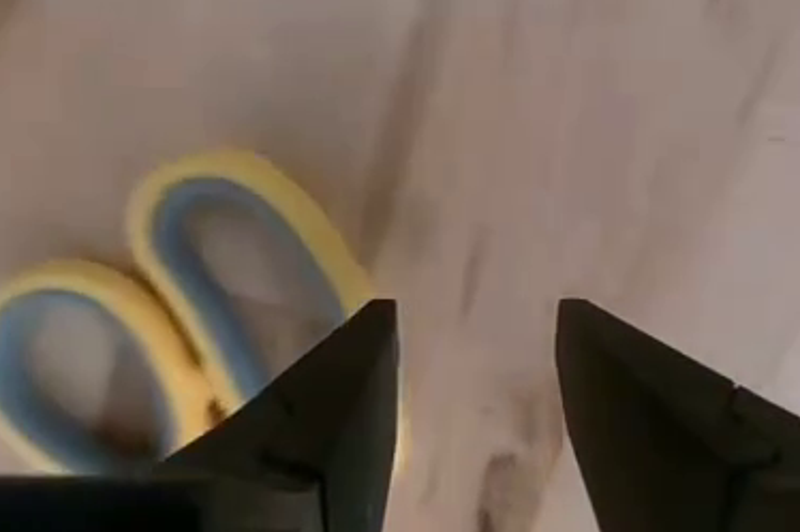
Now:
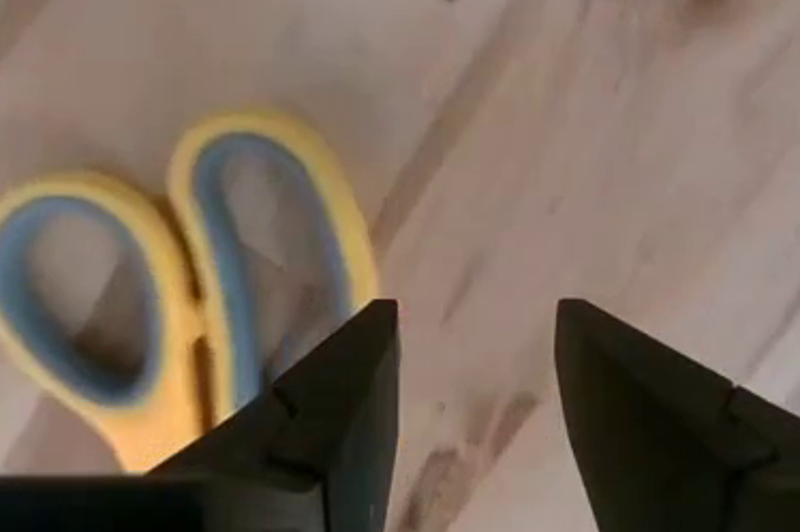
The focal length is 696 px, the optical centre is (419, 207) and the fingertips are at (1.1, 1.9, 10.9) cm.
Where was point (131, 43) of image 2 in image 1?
[66, 117]
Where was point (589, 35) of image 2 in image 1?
out of view
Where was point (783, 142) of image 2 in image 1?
[779, 28]
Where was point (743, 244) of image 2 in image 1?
[764, 155]
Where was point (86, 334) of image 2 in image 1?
[103, 426]
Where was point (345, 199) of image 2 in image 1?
[317, 223]
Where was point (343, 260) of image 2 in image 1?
[331, 285]
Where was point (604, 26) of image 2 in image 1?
out of view
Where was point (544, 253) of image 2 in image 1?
[545, 224]
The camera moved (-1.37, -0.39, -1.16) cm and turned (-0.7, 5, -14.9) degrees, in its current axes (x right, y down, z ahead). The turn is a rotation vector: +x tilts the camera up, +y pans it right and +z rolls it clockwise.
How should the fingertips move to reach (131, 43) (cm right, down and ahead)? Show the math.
Match in image 1: (66, 117)
Lens distortion: small
Corrected for the turn = (66, 117) rotated by (0.7, -5, 14.9) degrees = (24, 3)
Parallax in x = 24 - 131 = -107 px
Pixels from centre = 24 - 419 = -395 px
Depth = (focal length * move right - pixels from centre * move ahead) / parallax = (696 * (-1.37) - (-395) * (-1.16)) / (-107) = (-953.52 - 458.2) / (-107) = -1411.72 / (-107) = 13.2 cm
Right of the camera = (x - centre x) * depth / focal length = (131 - 419) * 13.2 / 696 = -5.5 cm
Down from the camera = (y - centre y) * depth / focal length = (43 - 207) * 13.2 / 696 = -3.1 cm
Offset = (right, down, depth) - fingertips = (-5.5, -3.1, 13.2) - (1.1, 1.9, 10.9) = (-6.6, -5.0, 2.3) cm
Between the fingers? no
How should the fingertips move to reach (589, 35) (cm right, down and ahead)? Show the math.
Match in image 1: out of view, so can't triangulate
Depth: about 13.0 cm
Right of the camera = (x - centre x) * depth / focal length = (589 - 419) * 13.0 / 696 = 3.2 cm
Down from the camera = (y - centre y) * depth / focal length = (35 - 207) * 13.0 / 696 = -3.2 cm
Offset = (right, down, depth) - fingertips = (3.2, -3.2, 13.0) - (1.1, 1.9, 10.9) = (2.1, -5.1, 2.1) cm
Between the fingers? no
